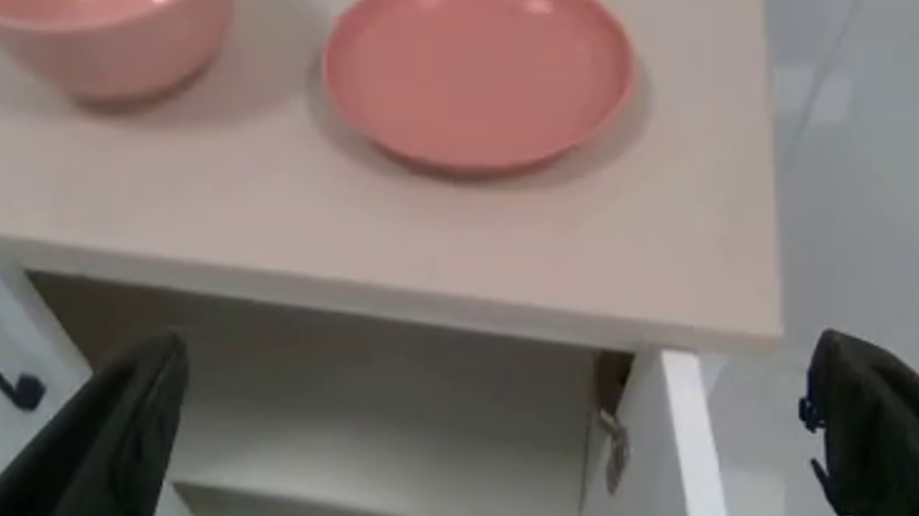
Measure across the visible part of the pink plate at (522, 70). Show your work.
Real span ~ 16.3 cm
Opposite edges: (324, 70), (634, 70)
Span in the image = 634 - 324 = 310 px
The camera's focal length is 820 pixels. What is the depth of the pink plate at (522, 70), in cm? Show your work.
Distance from the camera = focal length * real span / span in the image = 820 * 16.3 / 310 = 43.1 cm
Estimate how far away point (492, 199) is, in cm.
40.0
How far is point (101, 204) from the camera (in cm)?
40.7
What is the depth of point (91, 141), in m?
0.433
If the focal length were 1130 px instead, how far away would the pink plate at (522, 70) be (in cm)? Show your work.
Distance from the camera = focal length * real span / span in the image = 1130 * 16.3 / 310 = 59.4 cm
